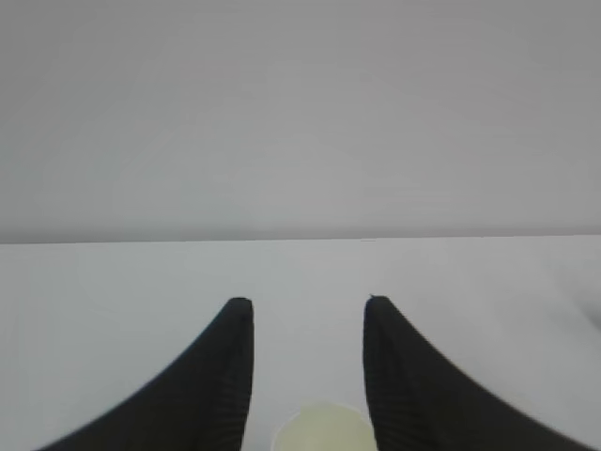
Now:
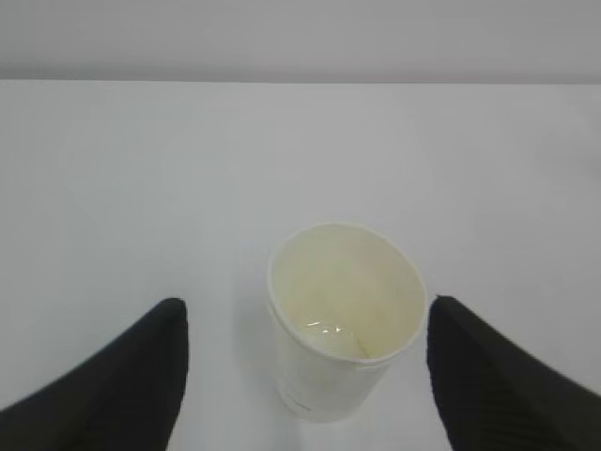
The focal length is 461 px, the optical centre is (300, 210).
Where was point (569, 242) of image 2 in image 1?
[528, 404]
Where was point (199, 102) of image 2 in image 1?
[214, 264]
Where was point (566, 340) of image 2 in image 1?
out of view
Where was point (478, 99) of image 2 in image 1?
[451, 258]
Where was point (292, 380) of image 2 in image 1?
out of view
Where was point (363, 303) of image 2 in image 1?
out of view
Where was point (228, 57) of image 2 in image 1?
[239, 222]
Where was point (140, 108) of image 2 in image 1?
[164, 271]
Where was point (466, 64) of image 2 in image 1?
[440, 225]
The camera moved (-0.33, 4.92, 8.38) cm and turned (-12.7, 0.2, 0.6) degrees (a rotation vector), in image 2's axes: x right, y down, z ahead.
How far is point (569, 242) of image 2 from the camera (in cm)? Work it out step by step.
Match in image 1: (528, 404)
Lens distortion: small
Without the rotation = (528, 404) rotated by (12.7, -0.2, -0.6) degrees = (513, 290)
Disparity in x = 513 - 569 = -56 px
Pixels from centre = 513 - 300 = 213 px
Depth = (focal length * move right - pixels from centre * move ahead) / disparity = (461 * (-0.33) - 213 * 8.38) / (-56) = (-152.13 - 1784.94) / (-56) = -1937.07 / (-56) = 34.6 cm
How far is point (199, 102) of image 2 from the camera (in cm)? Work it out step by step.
Match in image 1: (214, 264)
Lens distortion: small
Without the rotation = (214, 264) rotated by (12.7, -0.2, -0.6) degrees = (212, 162)
Disparity in y = 162 - 102 = 60 px
Pixels from centre = 162 - 210 = -48 px
Depth = (focal length * move down - pixels from centre * move ahead) / disparity = (461 * 4.92 - (-48) * 8.38) / 60 = (2268.12 - (-402.24)) / 60 = 2670.36 / 60 = 44.5 cm
